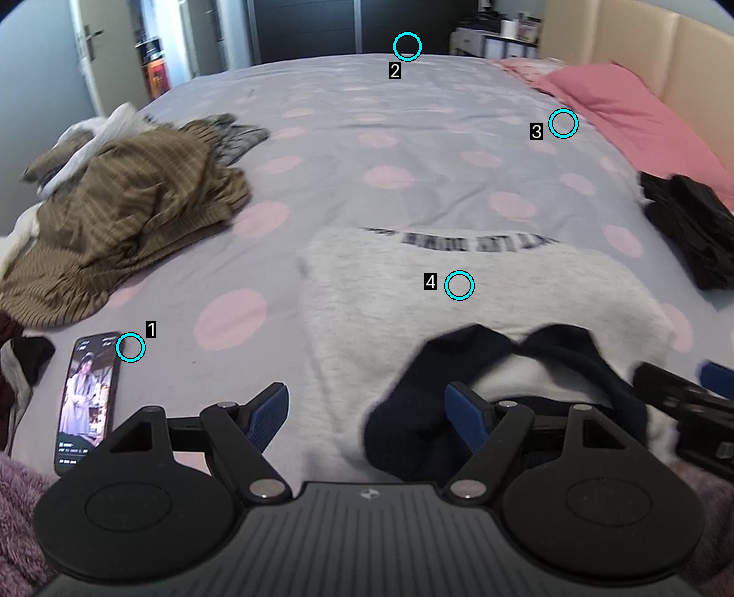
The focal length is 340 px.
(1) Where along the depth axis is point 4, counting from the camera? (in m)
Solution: 0.252 m.
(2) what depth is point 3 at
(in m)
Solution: 0.705 m.
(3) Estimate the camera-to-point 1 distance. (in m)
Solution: 0.291 m.
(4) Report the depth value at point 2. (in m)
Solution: 1.963 m.
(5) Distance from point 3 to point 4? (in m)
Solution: 0.792 m.
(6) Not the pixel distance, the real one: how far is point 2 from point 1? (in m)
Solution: 2.621 m.
